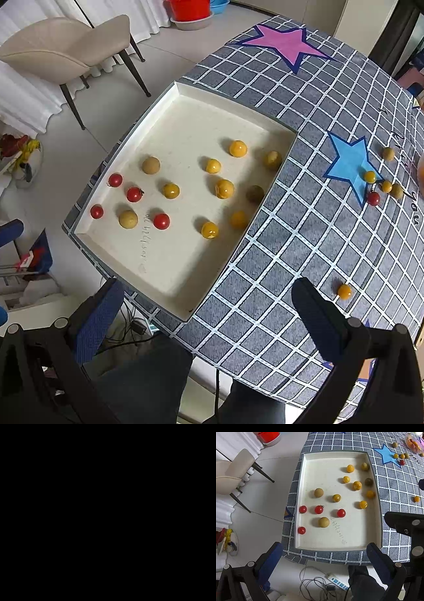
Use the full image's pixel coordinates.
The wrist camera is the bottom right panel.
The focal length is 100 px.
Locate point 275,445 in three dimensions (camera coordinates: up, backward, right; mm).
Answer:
(1089, -1167, -711)

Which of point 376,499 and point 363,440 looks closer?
point 376,499

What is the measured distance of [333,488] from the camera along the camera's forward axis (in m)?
0.272

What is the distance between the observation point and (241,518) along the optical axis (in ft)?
3.313

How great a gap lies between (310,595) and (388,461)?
1.098 metres

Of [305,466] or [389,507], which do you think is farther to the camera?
[305,466]

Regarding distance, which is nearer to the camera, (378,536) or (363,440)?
(378,536)

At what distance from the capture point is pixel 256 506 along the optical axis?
99.0 centimetres

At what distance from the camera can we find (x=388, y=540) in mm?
223

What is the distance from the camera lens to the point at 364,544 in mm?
231

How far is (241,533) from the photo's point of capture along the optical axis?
97.1 centimetres

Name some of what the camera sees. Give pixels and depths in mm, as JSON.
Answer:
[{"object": "cream tray", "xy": [306, 470], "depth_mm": 301}]

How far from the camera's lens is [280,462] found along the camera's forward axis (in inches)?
41.59

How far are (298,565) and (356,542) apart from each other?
723 mm

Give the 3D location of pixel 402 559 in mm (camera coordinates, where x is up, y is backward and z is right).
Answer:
(-126, -199, 235)

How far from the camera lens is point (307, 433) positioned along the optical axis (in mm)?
1110

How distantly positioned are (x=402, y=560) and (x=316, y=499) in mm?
314

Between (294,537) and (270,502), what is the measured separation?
882mm
